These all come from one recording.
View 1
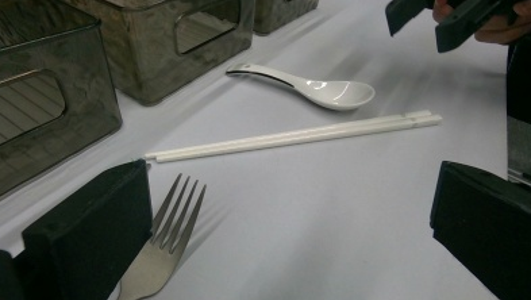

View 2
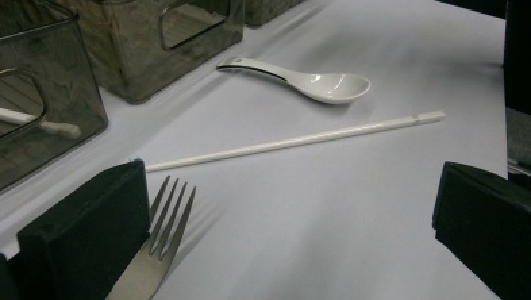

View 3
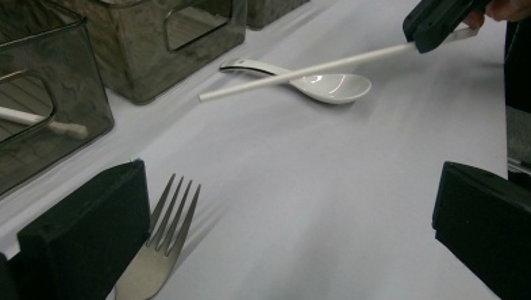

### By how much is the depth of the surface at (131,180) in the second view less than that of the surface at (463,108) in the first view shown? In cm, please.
21.7 centimeters

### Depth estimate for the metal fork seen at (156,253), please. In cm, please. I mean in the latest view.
15.1 centimeters

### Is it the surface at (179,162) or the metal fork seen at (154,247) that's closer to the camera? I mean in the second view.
the metal fork seen at (154,247)

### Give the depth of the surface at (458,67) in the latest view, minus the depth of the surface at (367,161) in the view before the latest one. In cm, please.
11.5 centimeters

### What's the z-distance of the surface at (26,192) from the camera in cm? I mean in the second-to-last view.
16.4 centimeters

